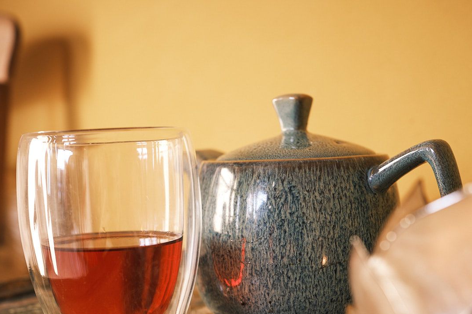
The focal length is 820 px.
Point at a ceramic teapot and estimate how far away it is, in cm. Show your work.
Pixel: (296, 223)
Edges: (211, 308), (432, 140)
Apparent size = sqrt((432 - 211)**2 + (308 - 140)**2) = 278 px
True size ~ 13.8 cm
Distance = focal length * true size / apparent size = 820 * 13.8 / 278 = 40.7 cm
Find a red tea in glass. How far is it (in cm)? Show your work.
Pixel: (114, 280)
Edges: (52, 289), (178, 271)
Apparent size = sqrt((178 - 52)**2 + (289 - 271)**2) = 127 px
True size ~ 6.2 cm
Distance = focal length * true size / apparent size = 820 * 6.2 / 127 = 40.0 cm
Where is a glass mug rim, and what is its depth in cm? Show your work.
Pixel: (107, 135)
Edges: (20, 139), (188, 132)
Apparent size = sqrt((188 - 20)**2 + (139 - 132)**2) = 168 px
True size ~ 8.2 cm
Distance = focal length * true size / apparent size = 820 * 8.2 / 168 = 40.0 cm
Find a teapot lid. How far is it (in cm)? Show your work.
Pixel: (296, 137)
Edges: (217, 158), (372, 151)
Apparent size = sqrt((372 - 217)**2 + (158 - 151)**2) = 155 px
True size ~ 8.1 cm
Distance = focal length * true size / apparent size = 820 * 8.1 / 155 = 42.9 cm
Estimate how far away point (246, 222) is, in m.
0.409
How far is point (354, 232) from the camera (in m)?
0.409
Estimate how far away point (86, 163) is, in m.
0.397
